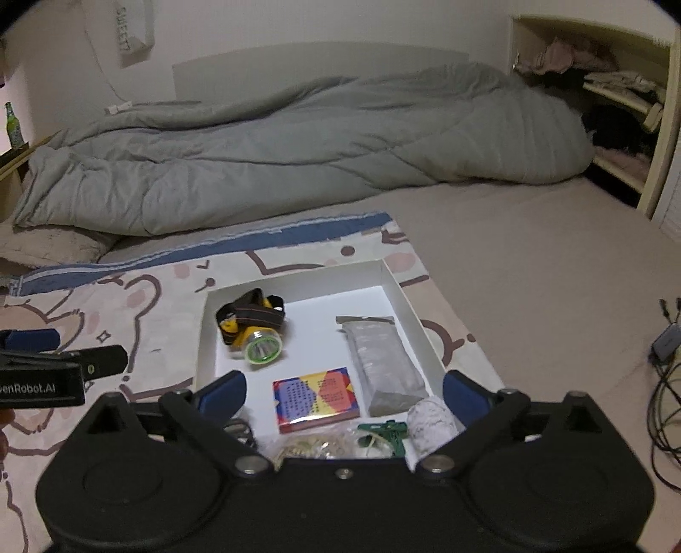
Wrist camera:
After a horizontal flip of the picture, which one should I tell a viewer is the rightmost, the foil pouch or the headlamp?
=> the headlamp
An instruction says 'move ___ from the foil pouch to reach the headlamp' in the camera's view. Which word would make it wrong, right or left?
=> right
